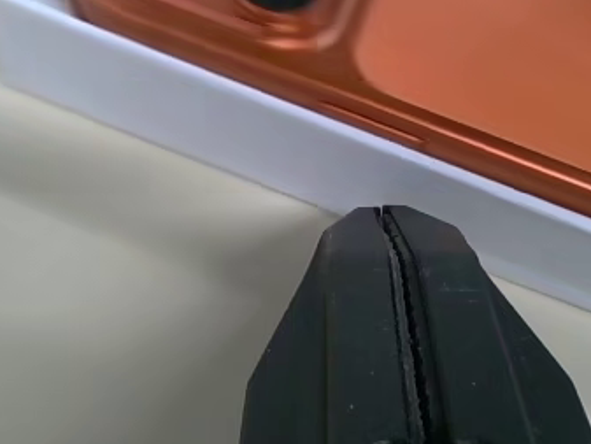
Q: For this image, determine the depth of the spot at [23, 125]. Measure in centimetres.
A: 10.9 cm
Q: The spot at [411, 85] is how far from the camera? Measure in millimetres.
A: 100 mm
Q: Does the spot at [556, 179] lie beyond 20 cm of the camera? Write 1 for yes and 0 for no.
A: 0
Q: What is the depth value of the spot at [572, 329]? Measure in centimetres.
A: 10.8 cm
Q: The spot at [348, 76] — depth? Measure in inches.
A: 3.9 in
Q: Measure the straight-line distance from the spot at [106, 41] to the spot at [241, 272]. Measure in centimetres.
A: 3.9 cm
